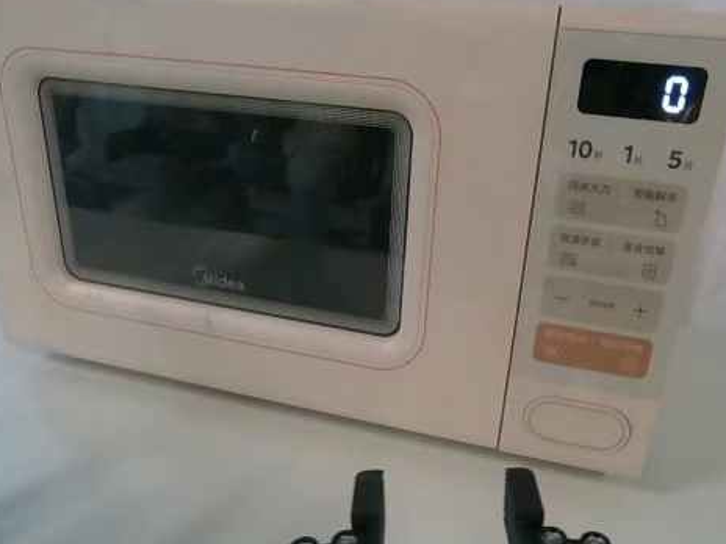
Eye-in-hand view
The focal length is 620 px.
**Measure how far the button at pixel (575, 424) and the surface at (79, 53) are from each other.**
334 millimetres

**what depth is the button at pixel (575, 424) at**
327 millimetres

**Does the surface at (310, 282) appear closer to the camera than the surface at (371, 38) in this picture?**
No

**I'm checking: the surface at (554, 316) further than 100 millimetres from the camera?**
Yes

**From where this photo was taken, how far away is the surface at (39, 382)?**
425 millimetres

